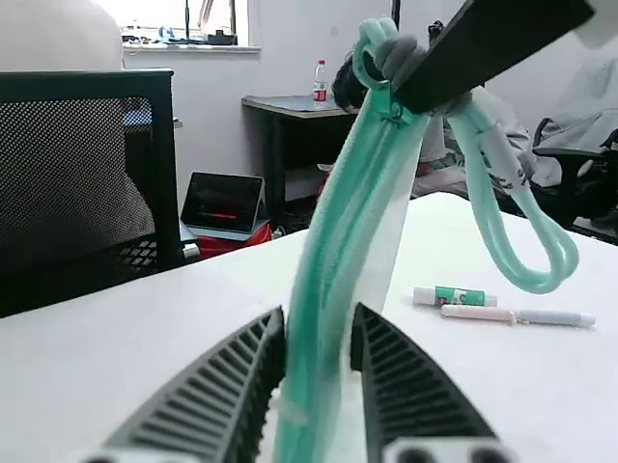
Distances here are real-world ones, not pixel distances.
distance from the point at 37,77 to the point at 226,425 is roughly 0.553 metres
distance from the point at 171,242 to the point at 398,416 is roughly 0.582 metres
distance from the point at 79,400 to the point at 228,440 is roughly 0.250 metres
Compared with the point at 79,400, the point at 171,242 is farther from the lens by 0.348 metres.
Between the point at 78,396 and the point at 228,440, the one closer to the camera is the point at 228,440.
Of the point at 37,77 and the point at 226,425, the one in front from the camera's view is the point at 226,425.
